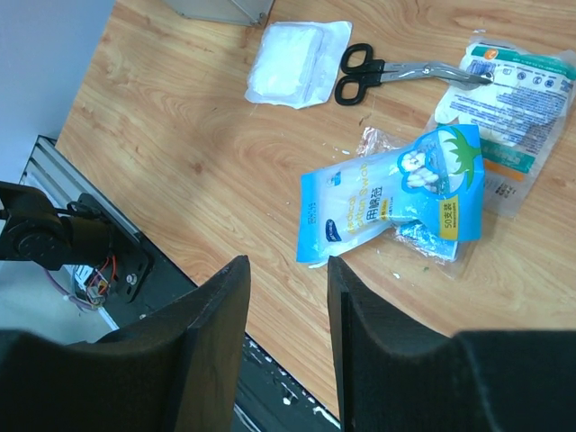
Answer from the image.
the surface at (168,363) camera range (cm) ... 6.1
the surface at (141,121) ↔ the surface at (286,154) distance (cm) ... 26.3
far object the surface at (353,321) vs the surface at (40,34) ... surface at (40,34)
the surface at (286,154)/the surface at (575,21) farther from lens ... surface at (286,154)
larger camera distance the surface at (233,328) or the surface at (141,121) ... surface at (141,121)
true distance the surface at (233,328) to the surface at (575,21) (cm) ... 33.8
